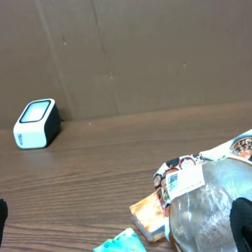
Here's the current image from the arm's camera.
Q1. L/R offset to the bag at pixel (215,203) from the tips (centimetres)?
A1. 9.3 to the right

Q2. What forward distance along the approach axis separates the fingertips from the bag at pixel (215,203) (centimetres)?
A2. 10.2

